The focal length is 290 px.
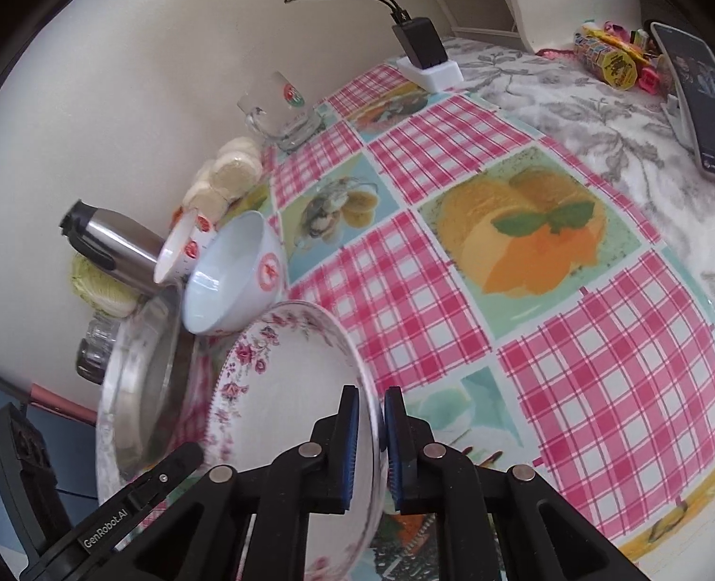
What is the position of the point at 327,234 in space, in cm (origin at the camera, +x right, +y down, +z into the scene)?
(-2.6, -4.9, 25.1)

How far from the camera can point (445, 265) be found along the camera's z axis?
0.17 metres

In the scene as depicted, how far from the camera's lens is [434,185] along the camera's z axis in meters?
0.21

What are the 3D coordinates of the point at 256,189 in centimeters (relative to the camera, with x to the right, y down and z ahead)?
(-14.9, -15.0, 39.2)

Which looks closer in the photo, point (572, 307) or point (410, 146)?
point (572, 307)

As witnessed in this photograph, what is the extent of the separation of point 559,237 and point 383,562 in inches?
8.39

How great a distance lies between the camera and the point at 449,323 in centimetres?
15.6

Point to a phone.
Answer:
(698, 94)

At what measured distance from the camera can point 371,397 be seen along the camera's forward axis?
0.336ft

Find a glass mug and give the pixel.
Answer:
(282, 113)

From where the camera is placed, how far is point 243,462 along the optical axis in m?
0.15

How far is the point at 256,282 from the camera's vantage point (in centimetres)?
19.2

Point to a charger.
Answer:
[422,46]

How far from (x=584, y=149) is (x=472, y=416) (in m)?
0.21

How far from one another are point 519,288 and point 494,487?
113mm

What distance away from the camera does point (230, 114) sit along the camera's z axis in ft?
1.58

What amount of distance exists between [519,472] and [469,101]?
317 mm

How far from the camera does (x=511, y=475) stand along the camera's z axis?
0.191ft

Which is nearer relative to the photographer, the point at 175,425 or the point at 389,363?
the point at 389,363

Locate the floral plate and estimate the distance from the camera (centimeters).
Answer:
(292, 386), 15.3 centimeters

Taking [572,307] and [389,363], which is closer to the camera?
[572,307]
